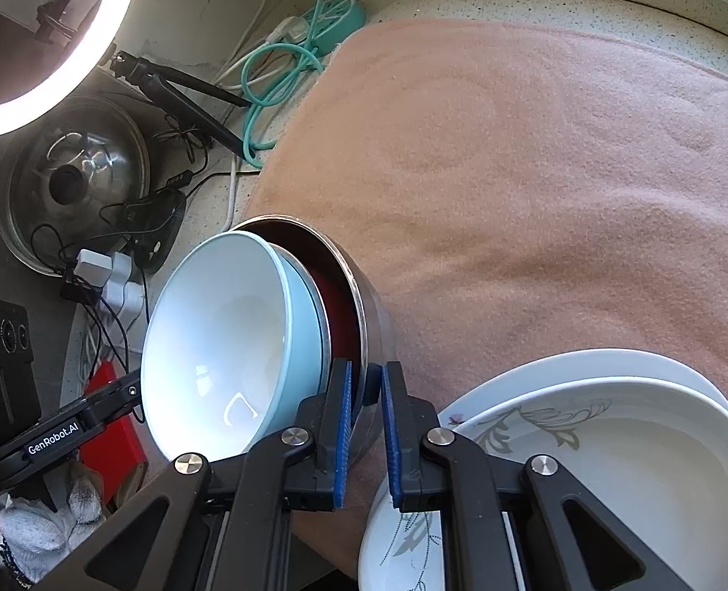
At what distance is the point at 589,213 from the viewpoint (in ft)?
0.468

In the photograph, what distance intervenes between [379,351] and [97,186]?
54.6 cm

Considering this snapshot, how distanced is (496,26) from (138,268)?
0.517m

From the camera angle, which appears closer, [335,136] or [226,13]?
[335,136]

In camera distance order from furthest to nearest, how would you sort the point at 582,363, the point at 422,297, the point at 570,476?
the point at 422,297
the point at 582,363
the point at 570,476

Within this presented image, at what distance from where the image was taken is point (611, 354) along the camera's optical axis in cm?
10.7

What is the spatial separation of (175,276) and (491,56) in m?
0.254

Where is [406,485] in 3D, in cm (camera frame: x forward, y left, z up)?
(6.6, -0.9, -4.2)

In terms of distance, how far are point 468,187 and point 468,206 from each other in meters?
0.012

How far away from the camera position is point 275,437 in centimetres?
7.9

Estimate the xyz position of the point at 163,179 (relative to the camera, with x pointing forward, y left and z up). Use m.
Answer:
(0.459, 0.323, 0.185)

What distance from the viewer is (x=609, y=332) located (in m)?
0.131

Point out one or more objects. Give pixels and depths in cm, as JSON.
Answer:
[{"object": "pink towel", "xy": [554, 198], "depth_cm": 15.4}, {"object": "steel bowl", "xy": [374, 315], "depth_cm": 12.8}, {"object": "pale blue bowl", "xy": [227, 343], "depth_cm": 15.7}]

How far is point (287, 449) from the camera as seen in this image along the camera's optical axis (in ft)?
0.244

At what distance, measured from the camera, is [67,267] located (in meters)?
0.333

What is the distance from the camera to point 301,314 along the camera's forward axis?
4.43 inches

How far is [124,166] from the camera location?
1.422 feet

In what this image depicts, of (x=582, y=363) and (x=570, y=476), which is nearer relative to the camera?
(x=570, y=476)
